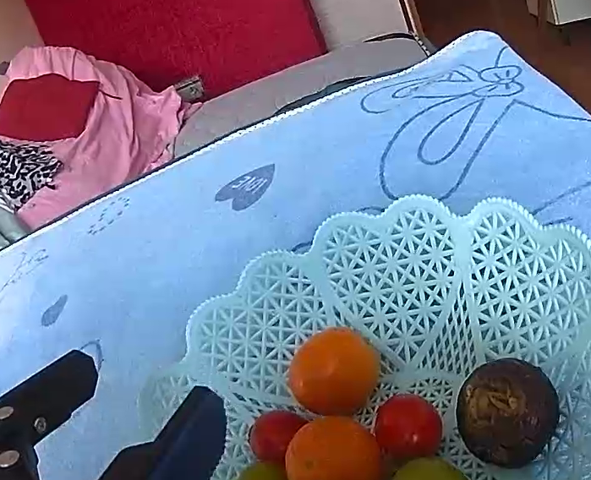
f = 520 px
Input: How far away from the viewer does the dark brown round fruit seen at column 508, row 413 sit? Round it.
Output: roughly 6 inches
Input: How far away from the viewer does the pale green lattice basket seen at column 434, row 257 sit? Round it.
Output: roughly 9 inches
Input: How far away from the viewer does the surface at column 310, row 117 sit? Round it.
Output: roughly 22 inches
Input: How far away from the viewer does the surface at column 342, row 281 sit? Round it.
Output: roughly 10 inches
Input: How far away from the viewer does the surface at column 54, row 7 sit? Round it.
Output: roughly 120 inches
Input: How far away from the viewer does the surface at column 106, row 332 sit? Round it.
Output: roughly 15 inches
